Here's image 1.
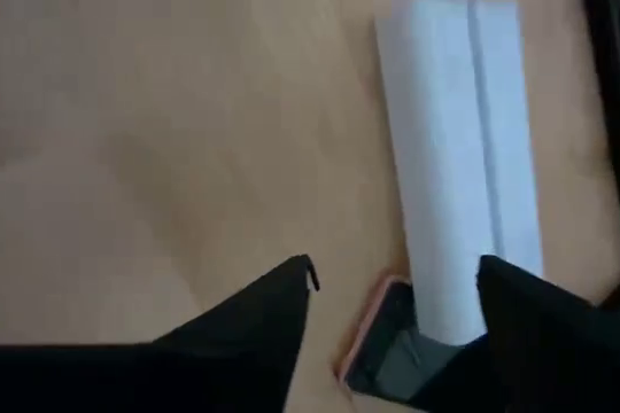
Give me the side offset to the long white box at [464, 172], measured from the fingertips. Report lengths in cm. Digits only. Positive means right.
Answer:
4.9
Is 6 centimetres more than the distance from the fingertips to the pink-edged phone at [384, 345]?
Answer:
no
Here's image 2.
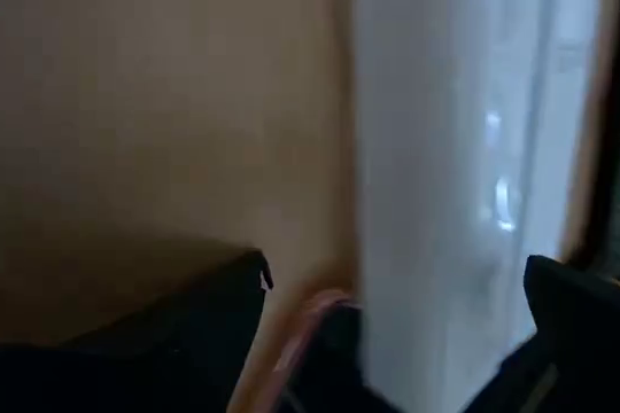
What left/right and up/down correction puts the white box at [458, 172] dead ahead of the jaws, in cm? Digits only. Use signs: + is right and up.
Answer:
1.7, 3.0
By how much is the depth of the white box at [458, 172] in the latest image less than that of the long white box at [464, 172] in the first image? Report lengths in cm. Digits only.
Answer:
10.7
